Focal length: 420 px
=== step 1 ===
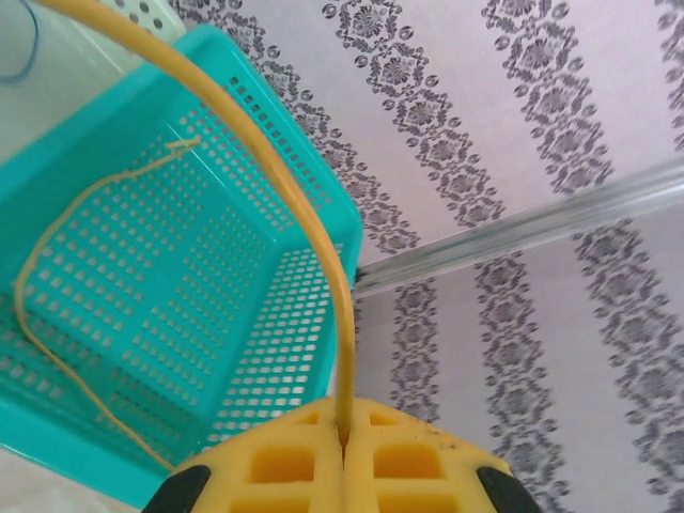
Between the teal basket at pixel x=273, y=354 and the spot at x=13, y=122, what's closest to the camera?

The spot at x=13, y=122.

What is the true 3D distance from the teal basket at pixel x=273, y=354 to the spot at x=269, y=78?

0.313 metres.

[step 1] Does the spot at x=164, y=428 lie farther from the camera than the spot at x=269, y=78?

No.

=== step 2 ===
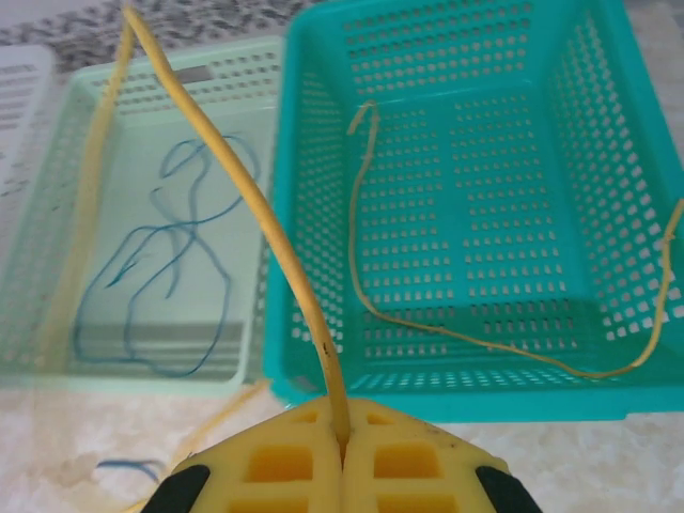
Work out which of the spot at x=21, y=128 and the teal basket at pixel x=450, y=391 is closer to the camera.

The teal basket at pixel x=450, y=391.

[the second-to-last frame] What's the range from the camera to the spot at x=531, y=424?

0.446 metres.

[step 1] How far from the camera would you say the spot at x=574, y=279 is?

0.515 metres.

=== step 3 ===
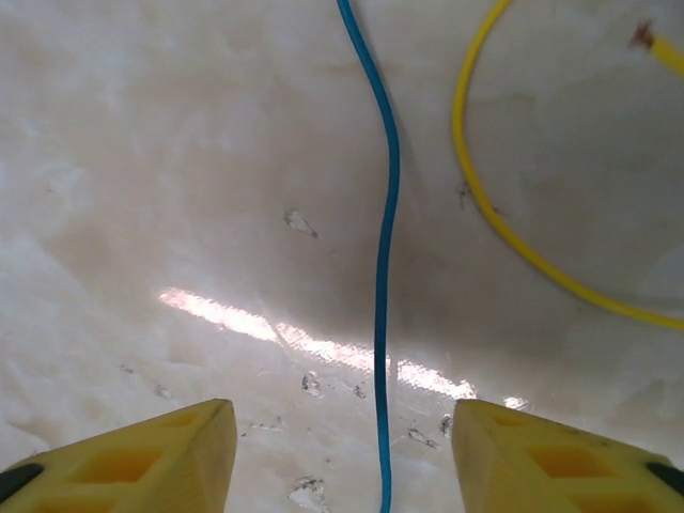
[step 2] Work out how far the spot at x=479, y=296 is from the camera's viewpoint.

0.350 metres.

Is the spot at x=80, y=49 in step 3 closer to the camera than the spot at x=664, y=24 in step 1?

Yes.

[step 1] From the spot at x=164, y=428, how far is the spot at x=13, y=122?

0.255 metres.

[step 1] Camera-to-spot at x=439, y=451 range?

0.068 metres.

